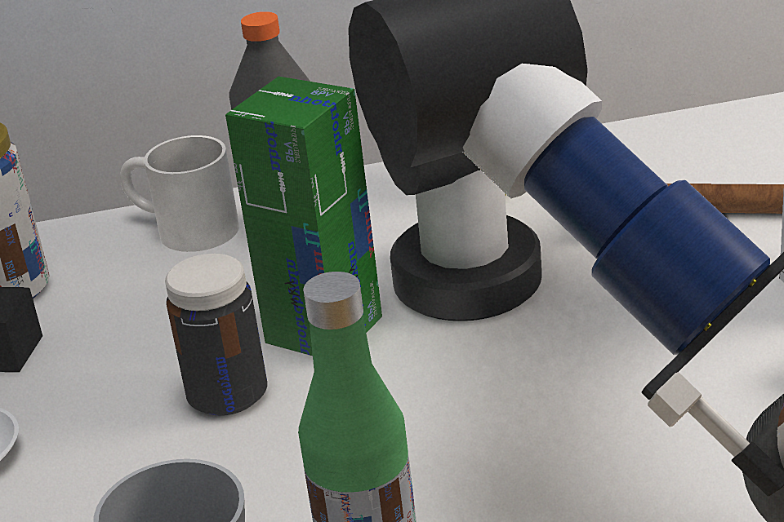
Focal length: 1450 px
Q: From where this photo was taken, how far away is the bottle at (x=350, y=416)? Roughly is fine. Answer in a sentence.
A: The distance from the camera to the bottle at (x=350, y=416) comes out to 78 cm.
Q: am i right that the jar at (x=216, y=333) is further from camera than the mug at (x=189, y=196)
Reply YES or NO.
A: NO
Q: Checking: how far is the box at (x=302, y=200) from the jar at (x=216, y=333)? Roughly is fine. Answer in a sentence.
A: distance from the box at (x=302, y=200) to the jar at (x=216, y=333) is roughly 11 cm
